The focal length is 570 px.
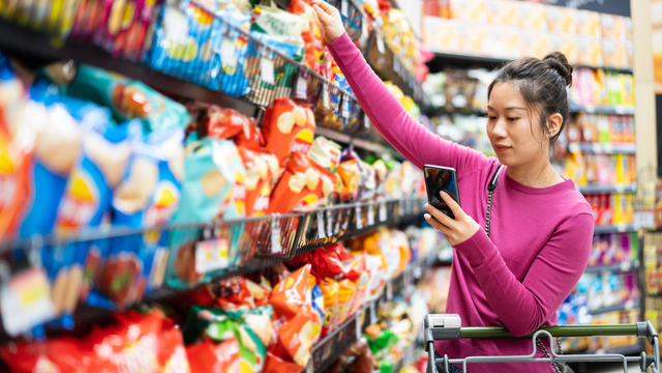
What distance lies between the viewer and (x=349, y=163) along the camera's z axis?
2.02m

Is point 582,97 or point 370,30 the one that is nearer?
point 370,30

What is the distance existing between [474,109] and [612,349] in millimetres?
2579

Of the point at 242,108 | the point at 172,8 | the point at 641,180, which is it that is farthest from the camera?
the point at 641,180

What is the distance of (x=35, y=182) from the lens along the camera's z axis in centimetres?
62

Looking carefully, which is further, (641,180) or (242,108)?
(641,180)

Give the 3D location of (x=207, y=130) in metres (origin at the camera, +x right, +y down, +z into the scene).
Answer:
(-0.24, -0.11, 1.09)

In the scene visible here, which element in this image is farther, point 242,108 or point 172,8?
point 242,108

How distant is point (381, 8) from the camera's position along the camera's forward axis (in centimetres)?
282

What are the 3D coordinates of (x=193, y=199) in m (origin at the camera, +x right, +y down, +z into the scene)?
(-0.21, 0.02, 0.86)

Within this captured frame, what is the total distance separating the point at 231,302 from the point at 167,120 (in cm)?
51

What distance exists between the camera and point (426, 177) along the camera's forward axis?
50.9 inches

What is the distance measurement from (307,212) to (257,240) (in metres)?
0.31

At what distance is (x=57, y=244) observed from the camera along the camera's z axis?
0.59m

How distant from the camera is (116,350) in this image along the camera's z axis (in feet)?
2.49

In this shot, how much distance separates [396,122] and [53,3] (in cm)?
115

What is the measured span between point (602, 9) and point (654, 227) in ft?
7.31

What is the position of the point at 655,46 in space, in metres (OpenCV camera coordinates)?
(3.38, -1.46, 5.95)

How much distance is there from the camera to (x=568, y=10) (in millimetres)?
5402

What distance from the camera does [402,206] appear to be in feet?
9.30

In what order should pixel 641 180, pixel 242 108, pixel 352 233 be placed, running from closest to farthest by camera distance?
pixel 242 108, pixel 352 233, pixel 641 180

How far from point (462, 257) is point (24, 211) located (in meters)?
1.20

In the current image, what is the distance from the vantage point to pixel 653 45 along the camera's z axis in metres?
5.93
